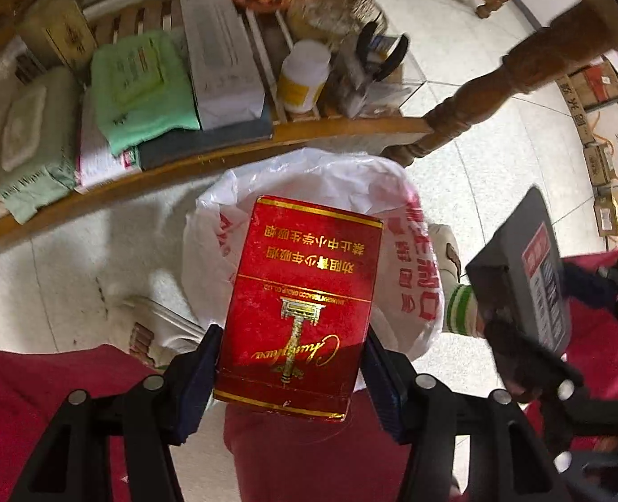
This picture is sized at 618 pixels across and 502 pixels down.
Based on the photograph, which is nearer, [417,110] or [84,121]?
[84,121]

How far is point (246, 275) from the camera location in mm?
101

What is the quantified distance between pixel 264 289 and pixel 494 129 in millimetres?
869

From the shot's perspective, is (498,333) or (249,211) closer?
(498,333)

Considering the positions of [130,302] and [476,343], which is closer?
[130,302]

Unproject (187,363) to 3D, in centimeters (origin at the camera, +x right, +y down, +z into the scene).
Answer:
(-4.1, 3.9, 8.2)

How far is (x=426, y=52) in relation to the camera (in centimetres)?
59.6

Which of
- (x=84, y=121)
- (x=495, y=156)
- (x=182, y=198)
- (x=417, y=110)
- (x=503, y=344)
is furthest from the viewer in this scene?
(x=495, y=156)

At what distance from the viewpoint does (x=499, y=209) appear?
606mm

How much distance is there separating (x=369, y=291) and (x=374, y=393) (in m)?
0.04

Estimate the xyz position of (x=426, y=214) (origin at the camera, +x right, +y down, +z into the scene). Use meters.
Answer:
(0.247, -0.078, 0.535)

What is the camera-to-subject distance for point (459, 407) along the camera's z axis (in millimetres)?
65

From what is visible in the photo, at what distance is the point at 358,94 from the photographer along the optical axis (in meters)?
0.27

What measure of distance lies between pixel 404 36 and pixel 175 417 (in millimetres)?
368

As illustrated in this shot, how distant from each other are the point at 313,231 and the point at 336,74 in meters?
0.27

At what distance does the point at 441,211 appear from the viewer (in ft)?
1.79

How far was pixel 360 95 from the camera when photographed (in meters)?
0.27

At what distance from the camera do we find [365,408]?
0.32 meters

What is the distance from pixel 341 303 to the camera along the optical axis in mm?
102

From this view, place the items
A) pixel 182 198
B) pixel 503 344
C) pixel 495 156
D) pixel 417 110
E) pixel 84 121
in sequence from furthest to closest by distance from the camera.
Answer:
pixel 495 156 → pixel 417 110 → pixel 182 198 → pixel 84 121 → pixel 503 344

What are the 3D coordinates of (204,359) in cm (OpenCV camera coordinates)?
(-3.6, 3.8, 8.5)

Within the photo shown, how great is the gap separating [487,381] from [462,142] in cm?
64.3

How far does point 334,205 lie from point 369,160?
0.09 meters
